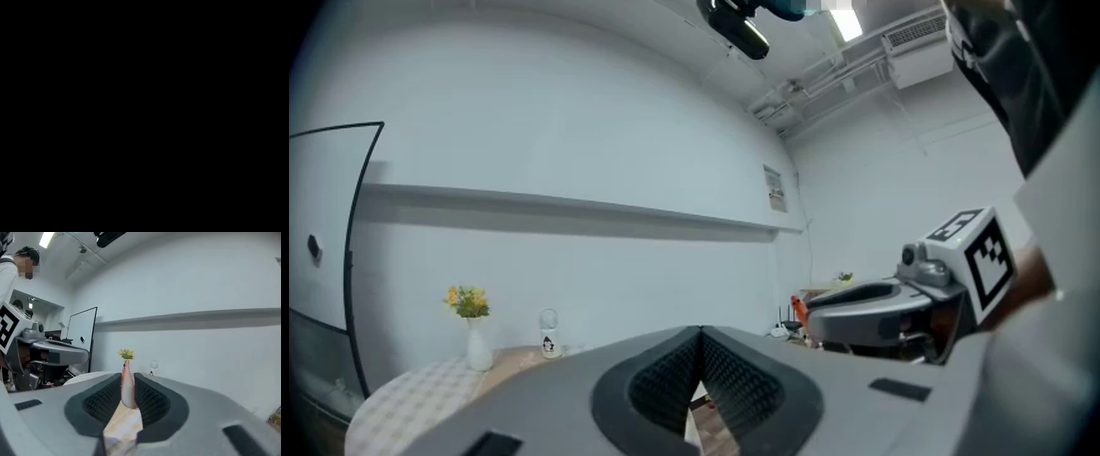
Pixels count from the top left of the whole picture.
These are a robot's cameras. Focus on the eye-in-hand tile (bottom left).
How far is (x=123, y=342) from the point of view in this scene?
1.436m

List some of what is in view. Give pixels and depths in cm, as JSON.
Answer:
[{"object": "shrimp", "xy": [127, 388], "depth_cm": 10.9}]

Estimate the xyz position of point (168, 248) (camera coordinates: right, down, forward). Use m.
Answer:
(0.489, -1.401, 0.954)

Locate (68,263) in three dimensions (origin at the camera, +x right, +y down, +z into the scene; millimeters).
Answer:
(-2035, -2253, 1539)

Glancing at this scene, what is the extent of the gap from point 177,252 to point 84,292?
2334 millimetres

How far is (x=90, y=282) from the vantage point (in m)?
1.892

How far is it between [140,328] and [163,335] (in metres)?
0.343

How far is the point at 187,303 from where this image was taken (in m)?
0.886

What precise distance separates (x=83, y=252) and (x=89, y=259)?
46.4 cm

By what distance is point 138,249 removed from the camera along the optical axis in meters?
1.217

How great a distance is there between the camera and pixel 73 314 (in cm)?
217.6

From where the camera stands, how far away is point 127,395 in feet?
0.355

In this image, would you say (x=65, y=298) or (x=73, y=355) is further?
(x=65, y=298)

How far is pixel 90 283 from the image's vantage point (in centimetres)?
187.1

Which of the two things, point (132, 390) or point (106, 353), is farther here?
point (106, 353)

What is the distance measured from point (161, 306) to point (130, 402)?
1072mm

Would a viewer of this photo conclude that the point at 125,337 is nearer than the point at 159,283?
No

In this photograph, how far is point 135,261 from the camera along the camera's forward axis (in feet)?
4.027
